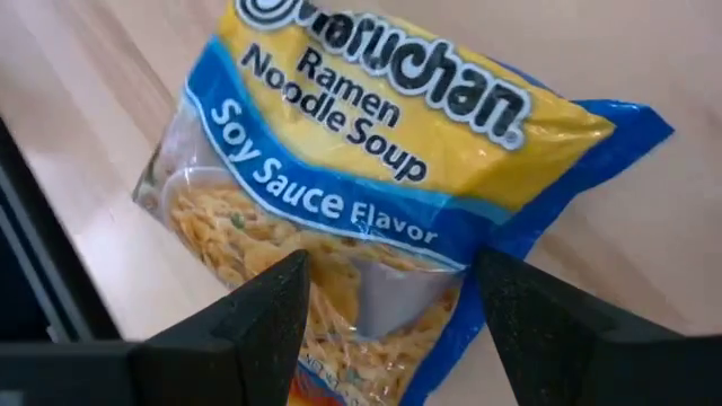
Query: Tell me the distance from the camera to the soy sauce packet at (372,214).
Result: 10 cm
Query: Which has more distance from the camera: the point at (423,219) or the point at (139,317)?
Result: The point at (139,317)
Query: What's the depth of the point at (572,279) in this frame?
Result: 12 cm
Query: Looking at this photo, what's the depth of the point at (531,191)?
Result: 10 cm
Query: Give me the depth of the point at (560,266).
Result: 12 cm
